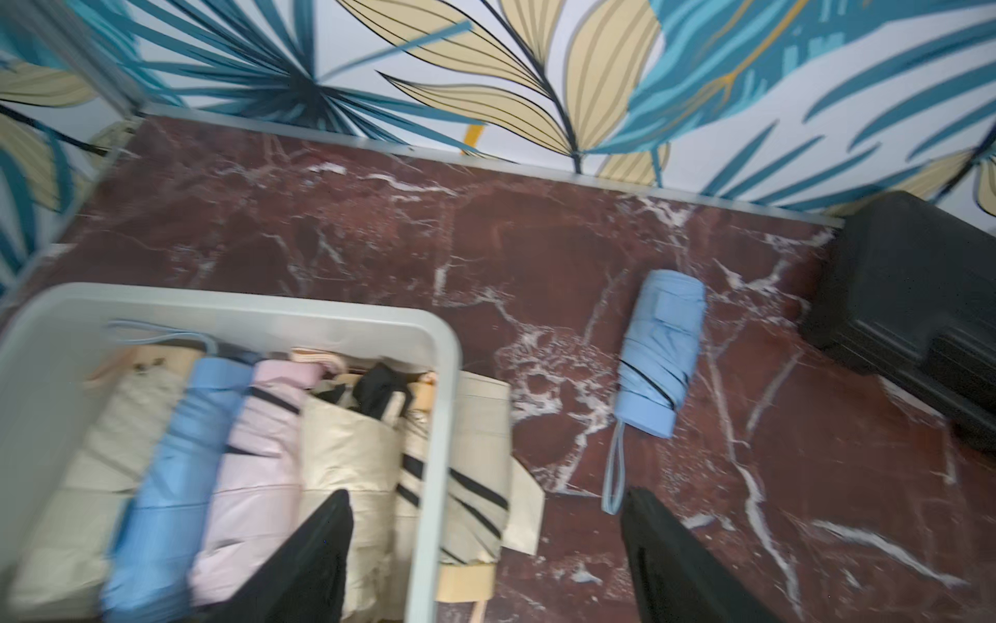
Are my fingertips within 30 cm of the storage box at pixel (447, 378)?
[A] Yes [B] No
A
At what distance from the camera does the light blue umbrella at pixel (660, 350) appear?
[A] 34.1 cm [B] 19.6 cm [C] 6.4 cm [D] 11.2 cm
A
The light blue umbrella at pixel (660, 350) is on the left or the right of the end effector?
[A] left [B] right
B
